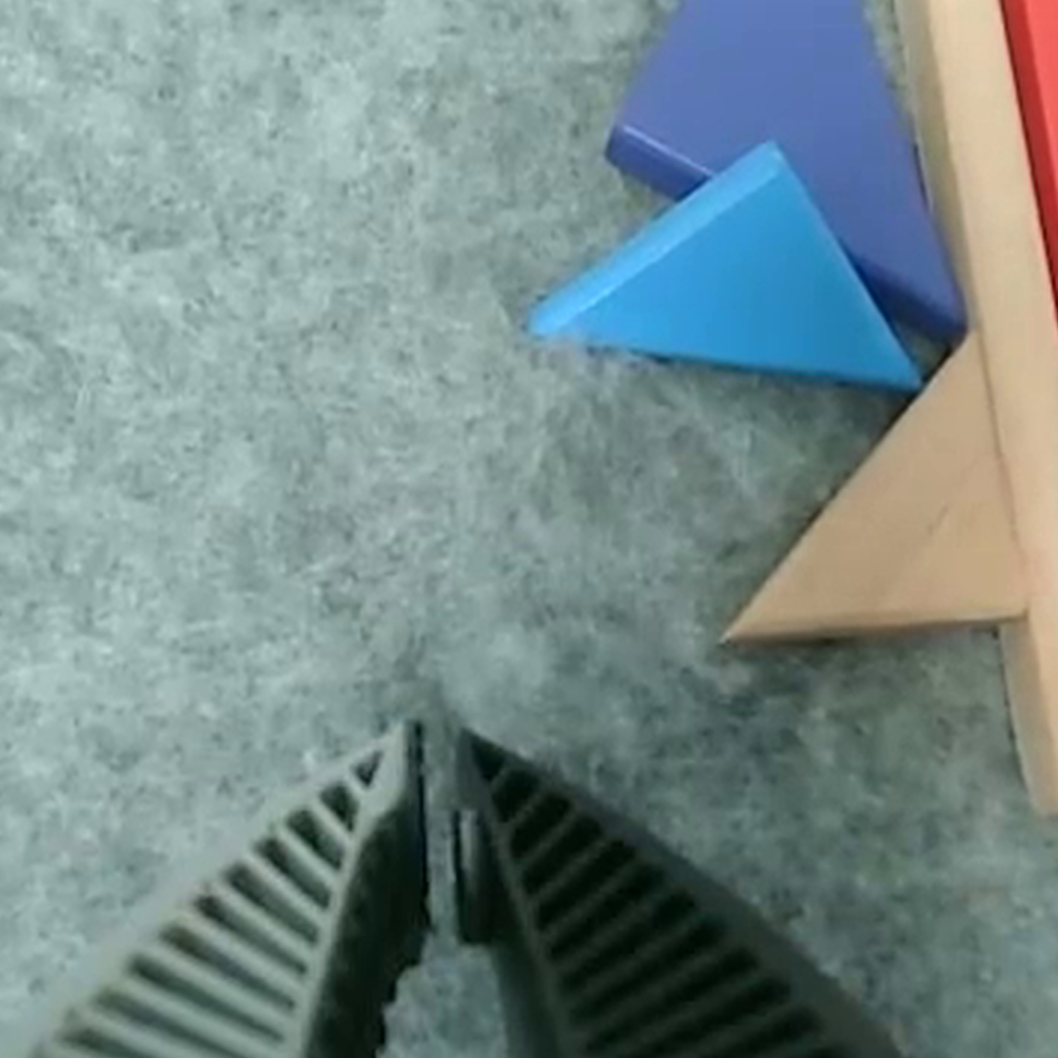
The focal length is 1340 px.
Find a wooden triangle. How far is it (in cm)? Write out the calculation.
Location: (892, 523)
Edge pixels: (848, 482), (1014, 619)
Span in the image = √((1014 - 848)² + (619 - 482)²) = 215 px
Physical span ≈ 2.4 cm
Distance = focal length × physical span / span in the image = 1340 × 2.4 / 215 = 15.0 cm
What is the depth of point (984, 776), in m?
0.152
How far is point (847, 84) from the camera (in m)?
0.164
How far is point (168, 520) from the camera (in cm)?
14.8
